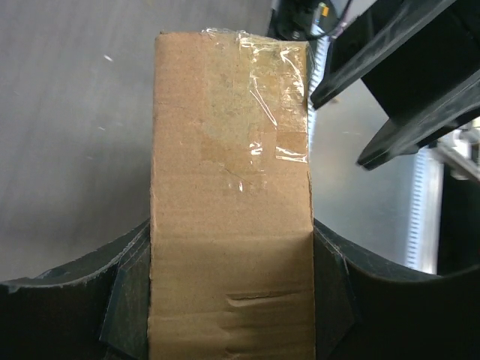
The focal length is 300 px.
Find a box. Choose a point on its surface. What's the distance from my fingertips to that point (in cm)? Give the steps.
Where the fingertips would meet: at (234, 217), depth ≈ 14.9 cm
Box: at (232, 269), depth ≈ 10.2 cm
Forward = object depth - fingertip depth = 10.2 - 14.9 = -4.7 cm
Right of the fingertips ≈ 0.1 cm
Down from the fingertips ≈ 1.2 cm
Total distance = √(forward² + right² + down²) = √((-4.7)² + 0.1² + 1.2²) = 4.9 cm
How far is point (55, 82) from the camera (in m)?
0.30
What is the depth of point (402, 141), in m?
0.12
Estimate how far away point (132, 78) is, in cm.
33.9
